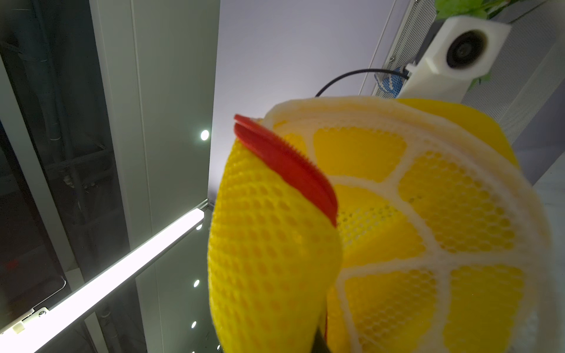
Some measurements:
### Which is nearer in depth, pixel (124,19) or pixel (337,37)?
Pixel (337,37).

### Which is nearer in depth, pixel (70,124) or pixel (52,25)?
Pixel (52,25).

### Which is nearer in depth, pixel (125,133) or pixel (212,156)?
Pixel (212,156).

### How far does the camera sit from pixel (87,23) in m?
About 1.37 metres.

